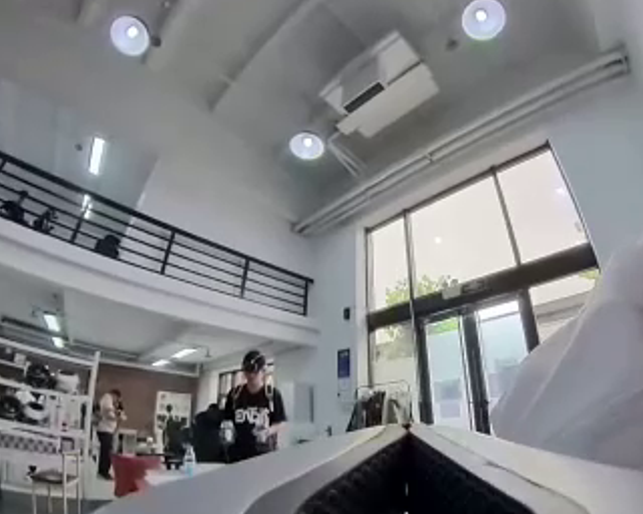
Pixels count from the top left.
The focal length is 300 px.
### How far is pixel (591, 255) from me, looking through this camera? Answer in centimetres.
265.2 cm

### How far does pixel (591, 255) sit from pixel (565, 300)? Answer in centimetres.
64.0 cm

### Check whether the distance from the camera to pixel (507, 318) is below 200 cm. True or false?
false

